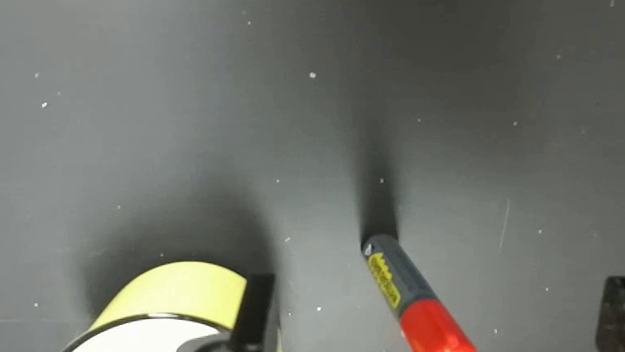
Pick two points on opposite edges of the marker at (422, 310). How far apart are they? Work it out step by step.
Physical span ≈ 1.6 cm
Endpoints: (399, 323), (440, 302)
Span in the image = √((440 - 399)² + (323 - 302)²) = 46 px
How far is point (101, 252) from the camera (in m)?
0.287
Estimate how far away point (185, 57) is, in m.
0.269
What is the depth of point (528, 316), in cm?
31.6
